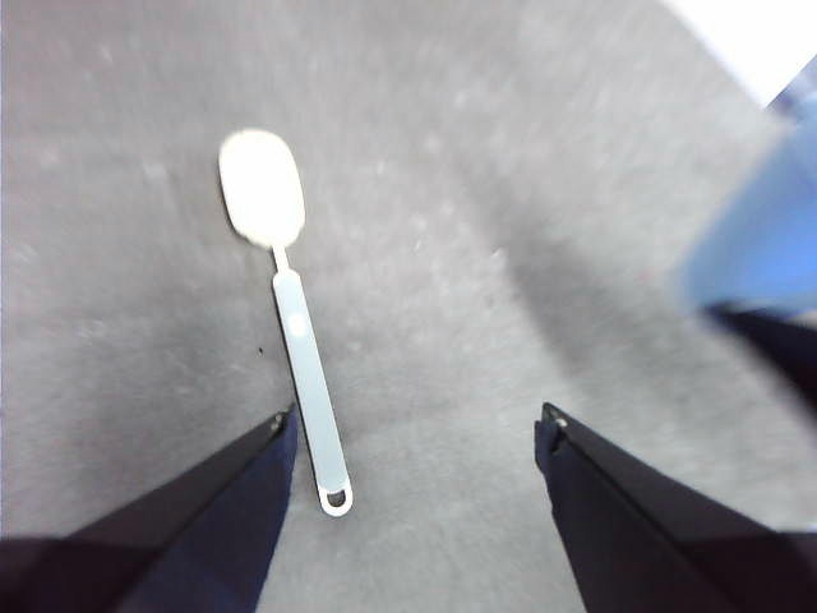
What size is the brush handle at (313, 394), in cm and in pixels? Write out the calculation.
True span ≈ 16.7 cm
Opposite edges: (285, 268), (340, 515)
Span in the image = √((340 − 285)² + (515 − 268)²) = 253 px
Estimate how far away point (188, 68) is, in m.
0.511
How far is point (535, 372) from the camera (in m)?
0.453
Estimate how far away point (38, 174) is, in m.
0.402
